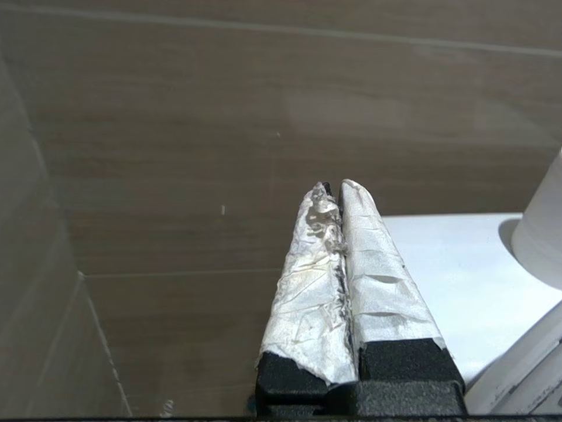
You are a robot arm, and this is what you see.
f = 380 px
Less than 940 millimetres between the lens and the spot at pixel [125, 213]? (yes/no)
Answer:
yes
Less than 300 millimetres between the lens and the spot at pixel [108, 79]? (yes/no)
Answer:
no
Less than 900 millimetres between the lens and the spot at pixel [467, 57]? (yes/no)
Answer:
yes
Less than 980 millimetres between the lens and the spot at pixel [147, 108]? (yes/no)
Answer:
yes
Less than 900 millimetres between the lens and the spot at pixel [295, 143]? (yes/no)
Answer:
yes
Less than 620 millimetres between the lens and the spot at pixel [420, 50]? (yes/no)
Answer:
yes
